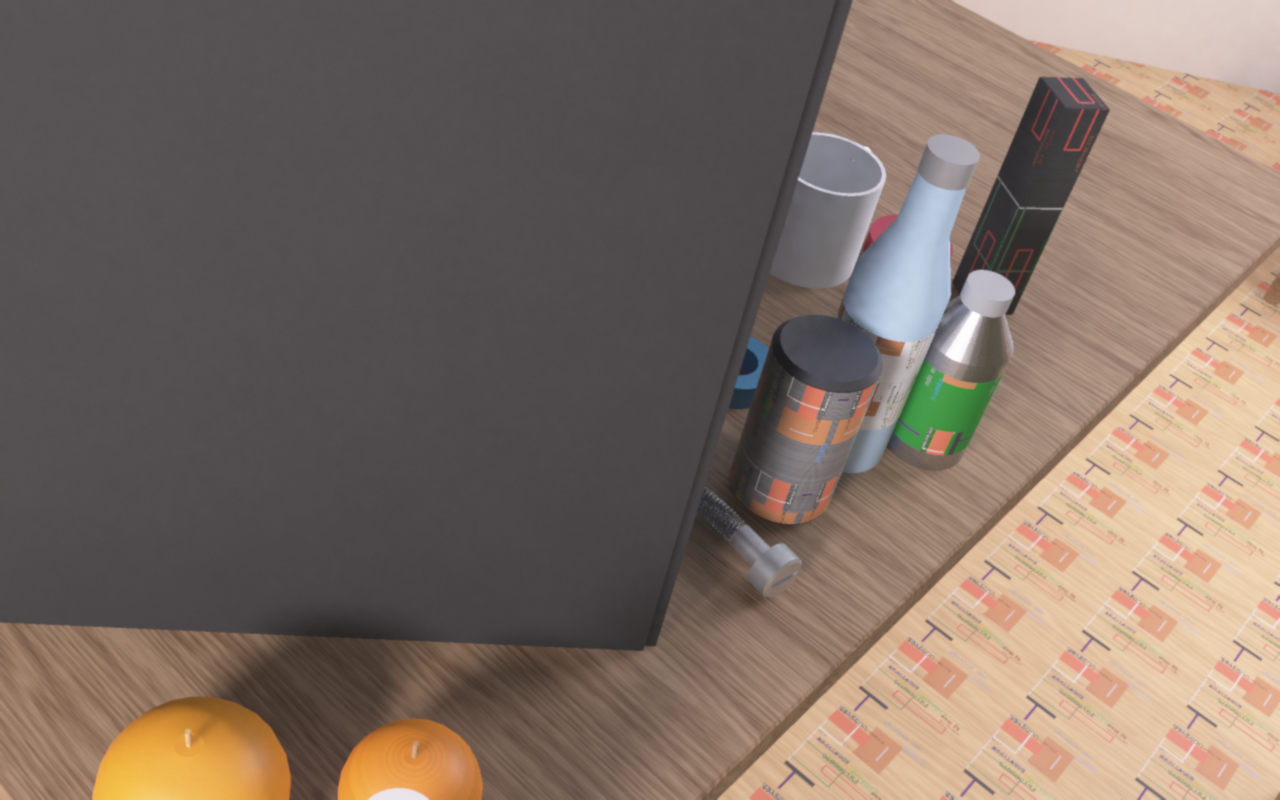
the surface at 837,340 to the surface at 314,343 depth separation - 205 millimetres
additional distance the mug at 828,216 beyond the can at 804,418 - 205 millimetres
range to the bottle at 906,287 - 772 millimetres
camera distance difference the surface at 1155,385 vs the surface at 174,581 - 1484 millimetres
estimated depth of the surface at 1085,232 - 1138 millimetres
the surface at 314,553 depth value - 661 millimetres
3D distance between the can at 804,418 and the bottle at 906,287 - 98 millimetres
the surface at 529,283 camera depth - 553 millimetres
